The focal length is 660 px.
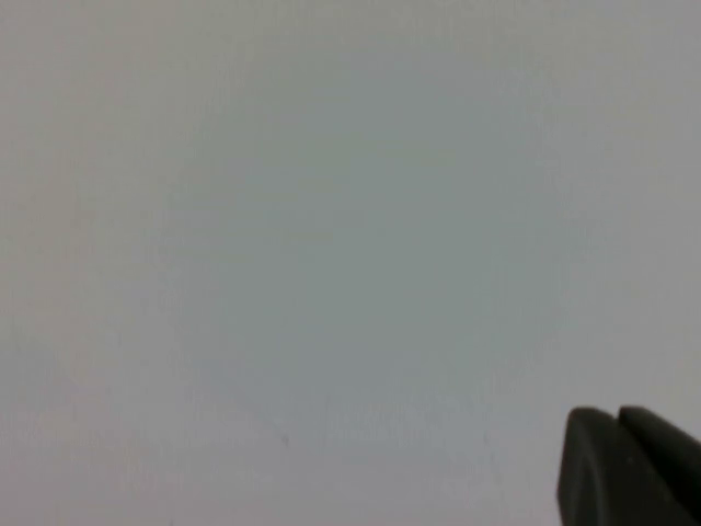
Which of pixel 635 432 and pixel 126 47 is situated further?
pixel 126 47

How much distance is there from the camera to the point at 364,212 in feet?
1.814

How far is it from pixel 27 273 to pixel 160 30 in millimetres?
234

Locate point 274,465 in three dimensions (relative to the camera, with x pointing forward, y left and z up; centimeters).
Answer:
(60.2, 6.1, -17.7)

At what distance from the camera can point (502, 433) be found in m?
0.586

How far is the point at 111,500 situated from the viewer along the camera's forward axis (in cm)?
61.1

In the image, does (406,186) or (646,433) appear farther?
(406,186)

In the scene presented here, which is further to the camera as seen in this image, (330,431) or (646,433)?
(330,431)

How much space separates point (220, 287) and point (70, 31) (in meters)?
0.238

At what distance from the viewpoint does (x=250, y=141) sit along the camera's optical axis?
54.6cm

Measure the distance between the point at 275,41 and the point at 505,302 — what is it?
0.942ft

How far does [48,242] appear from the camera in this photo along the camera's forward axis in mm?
566

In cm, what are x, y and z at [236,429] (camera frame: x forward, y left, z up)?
(59.5, 9.5, -14.2)

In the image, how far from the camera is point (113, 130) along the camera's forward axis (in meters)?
0.548

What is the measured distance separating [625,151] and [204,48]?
0.349 m

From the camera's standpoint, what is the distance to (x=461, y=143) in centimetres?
53.9

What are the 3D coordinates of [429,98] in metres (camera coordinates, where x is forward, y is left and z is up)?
(0.533, -0.071, 0.139)

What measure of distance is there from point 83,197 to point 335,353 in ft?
0.821

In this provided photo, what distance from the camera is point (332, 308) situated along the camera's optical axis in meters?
0.570

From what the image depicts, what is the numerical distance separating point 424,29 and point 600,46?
0.139 metres

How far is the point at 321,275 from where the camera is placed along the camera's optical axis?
1.852 feet
